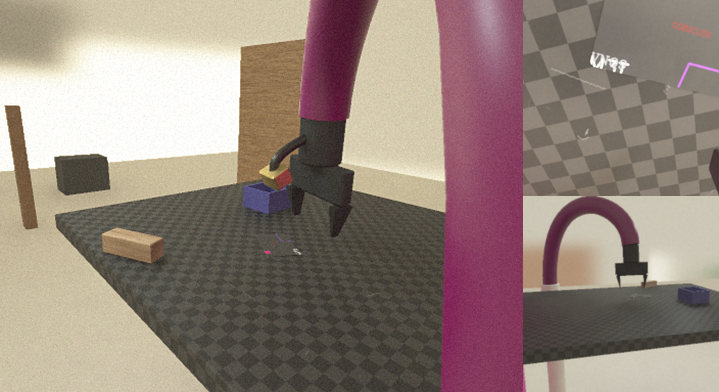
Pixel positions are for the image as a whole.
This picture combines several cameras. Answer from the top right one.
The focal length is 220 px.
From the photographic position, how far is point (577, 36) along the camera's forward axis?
111 millimetres

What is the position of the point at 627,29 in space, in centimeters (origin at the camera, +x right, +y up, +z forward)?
(0.3, 3.4, 11.0)

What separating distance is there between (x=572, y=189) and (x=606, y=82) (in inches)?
3.71

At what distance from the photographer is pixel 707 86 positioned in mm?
129

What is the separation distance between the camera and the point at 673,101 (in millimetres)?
134

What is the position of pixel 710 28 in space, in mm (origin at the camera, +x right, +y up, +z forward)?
(45, 35, 113)

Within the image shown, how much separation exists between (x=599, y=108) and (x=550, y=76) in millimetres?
34

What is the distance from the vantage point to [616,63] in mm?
119

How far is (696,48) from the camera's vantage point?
0.118 meters

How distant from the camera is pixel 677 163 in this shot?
0.160 metres

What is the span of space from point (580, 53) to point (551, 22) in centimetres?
2.0

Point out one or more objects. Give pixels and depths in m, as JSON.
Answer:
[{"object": "card", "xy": [681, 31], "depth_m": 0.113}]

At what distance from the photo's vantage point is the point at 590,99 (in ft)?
0.425

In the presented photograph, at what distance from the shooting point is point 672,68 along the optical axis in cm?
12.2
